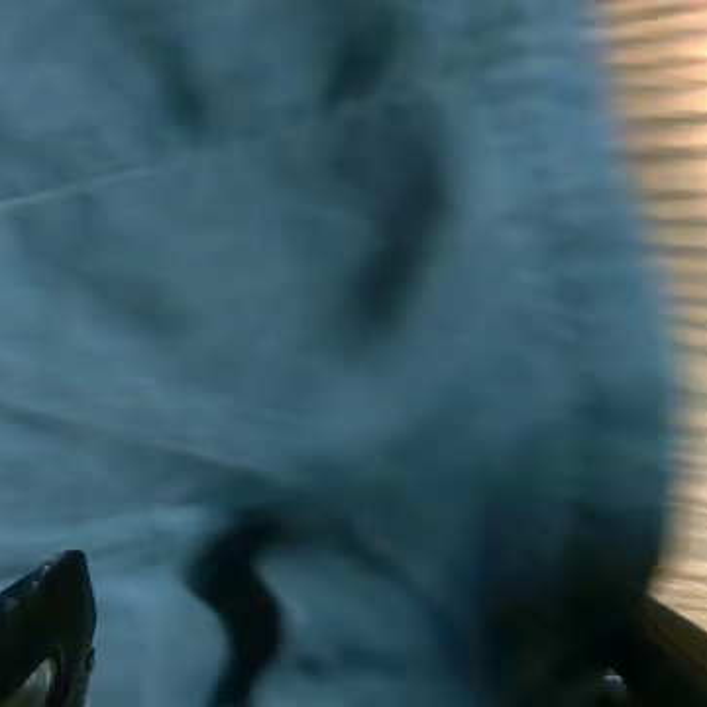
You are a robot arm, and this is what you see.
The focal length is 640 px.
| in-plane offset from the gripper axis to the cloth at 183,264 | Left 2.3 cm; up 4.3 cm. |
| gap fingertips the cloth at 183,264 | 5.4 cm. |
